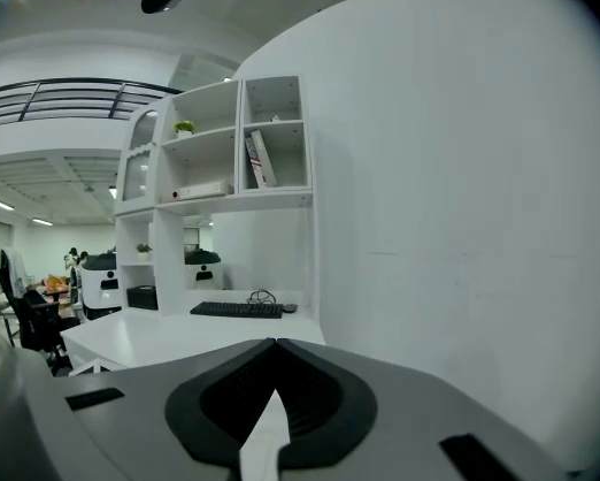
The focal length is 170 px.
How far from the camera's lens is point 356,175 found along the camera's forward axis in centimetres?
81.2

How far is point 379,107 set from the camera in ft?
2.31

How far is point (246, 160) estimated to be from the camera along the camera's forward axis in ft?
2.25

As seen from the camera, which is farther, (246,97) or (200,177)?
(200,177)

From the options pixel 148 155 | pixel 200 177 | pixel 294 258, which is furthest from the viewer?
pixel 294 258

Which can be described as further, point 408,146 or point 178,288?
point 178,288

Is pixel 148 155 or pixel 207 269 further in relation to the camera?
pixel 207 269

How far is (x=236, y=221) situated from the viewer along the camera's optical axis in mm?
1571

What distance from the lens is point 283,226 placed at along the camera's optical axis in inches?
45.99

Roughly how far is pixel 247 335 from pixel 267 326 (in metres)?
0.10

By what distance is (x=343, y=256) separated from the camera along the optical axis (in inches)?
33.71

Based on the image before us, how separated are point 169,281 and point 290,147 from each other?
0.91 meters

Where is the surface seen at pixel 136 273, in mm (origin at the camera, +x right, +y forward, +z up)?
(-903, 698, -168)

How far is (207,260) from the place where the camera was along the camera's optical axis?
1495 millimetres

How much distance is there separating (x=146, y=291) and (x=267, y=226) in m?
0.89

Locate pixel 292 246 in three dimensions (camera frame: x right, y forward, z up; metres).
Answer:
(-0.048, 1.117, -0.041)

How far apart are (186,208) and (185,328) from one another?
0.54 m

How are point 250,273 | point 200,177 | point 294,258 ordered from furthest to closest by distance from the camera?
point 250,273
point 294,258
point 200,177

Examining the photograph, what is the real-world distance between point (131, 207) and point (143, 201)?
85mm

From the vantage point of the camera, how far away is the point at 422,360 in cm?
54.6

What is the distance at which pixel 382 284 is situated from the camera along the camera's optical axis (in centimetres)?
71.3

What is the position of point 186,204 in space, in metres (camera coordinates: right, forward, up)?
(-0.484, 0.648, 0.166)

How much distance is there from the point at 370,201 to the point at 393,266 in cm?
29.9
